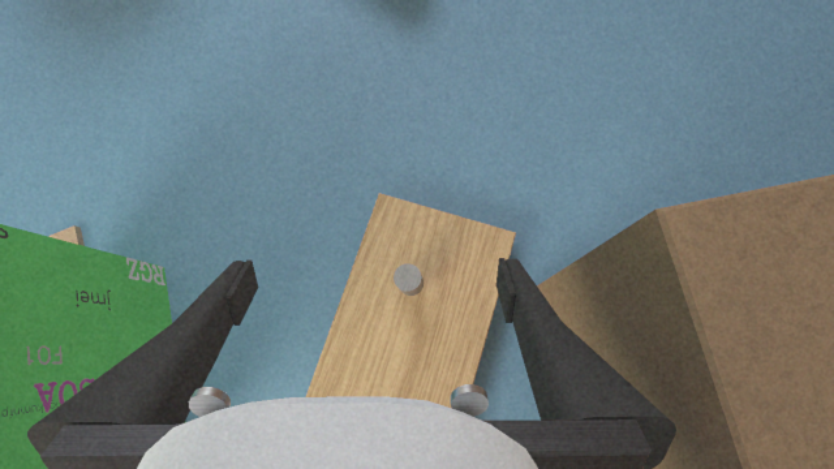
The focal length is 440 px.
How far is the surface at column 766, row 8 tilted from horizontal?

about 0 degrees

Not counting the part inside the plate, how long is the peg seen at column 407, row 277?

about 2.0 centimetres

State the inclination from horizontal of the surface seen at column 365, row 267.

about 0 degrees

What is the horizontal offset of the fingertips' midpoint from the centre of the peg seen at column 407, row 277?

about 1.1 centimetres

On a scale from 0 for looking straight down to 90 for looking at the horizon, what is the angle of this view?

about 14 degrees

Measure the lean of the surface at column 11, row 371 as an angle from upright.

about 0 degrees

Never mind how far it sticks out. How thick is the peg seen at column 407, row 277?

about 1.3 centimetres

